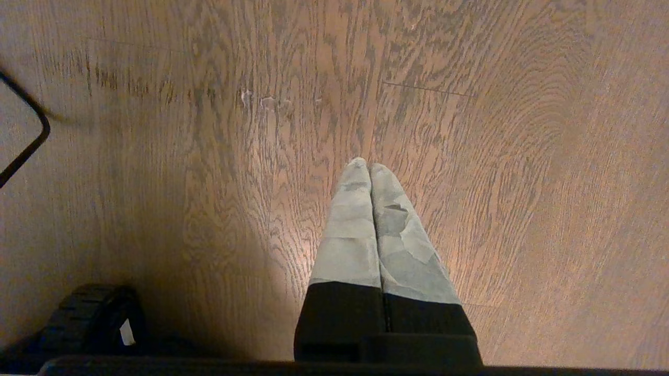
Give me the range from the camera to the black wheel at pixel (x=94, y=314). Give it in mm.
458 mm
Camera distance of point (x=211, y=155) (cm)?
49.5 cm
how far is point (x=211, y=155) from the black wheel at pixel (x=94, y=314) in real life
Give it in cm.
27.1 cm
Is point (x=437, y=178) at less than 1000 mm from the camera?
yes
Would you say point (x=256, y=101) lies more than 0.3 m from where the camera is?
yes
